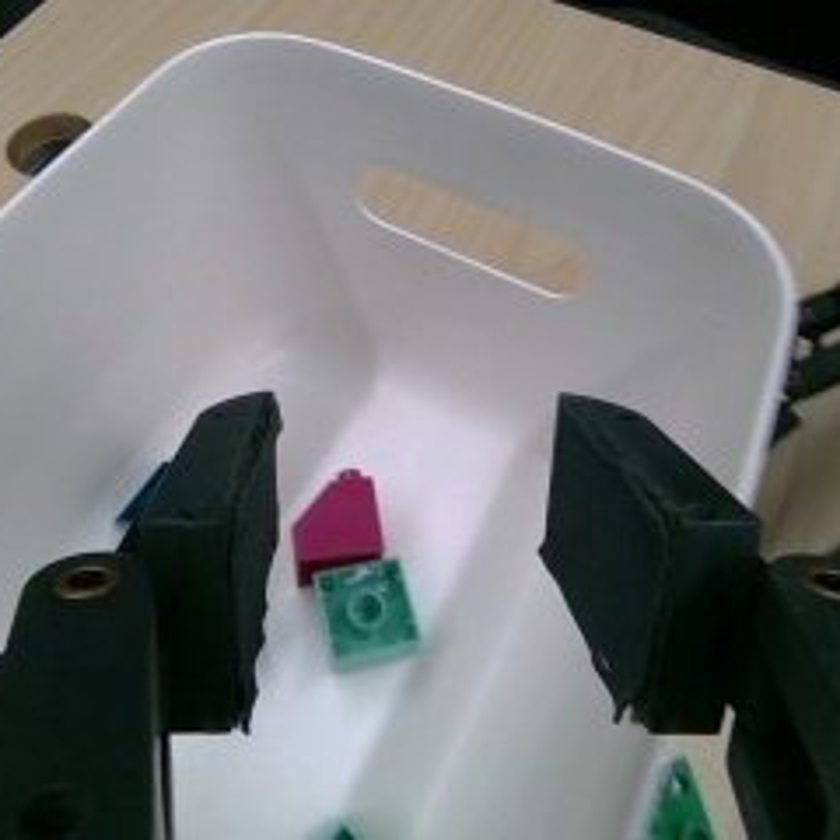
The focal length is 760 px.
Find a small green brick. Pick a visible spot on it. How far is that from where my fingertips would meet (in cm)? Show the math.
Where the fingertips would meet: at (422, 463), depth ≈ 11.2 cm
Small green brick: at (362, 589), depth ≈ 26.5 cm
Ahead = object depth − fingertip depth = 26.5 − 11.2 = 15.3 cm
Right of the fingertips ≈ -0.6 cm
Down from the fingertips ≈ 5.3 cm
Straight-line distance = √(ahead² + right² + down²) = √(15.3² + (-0.6)² + 5.3²) = 16.2 cm
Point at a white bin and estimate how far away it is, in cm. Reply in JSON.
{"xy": [187, 278], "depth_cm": 27.0}
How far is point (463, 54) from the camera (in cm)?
44.6
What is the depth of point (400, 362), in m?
0.32
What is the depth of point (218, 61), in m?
0.22
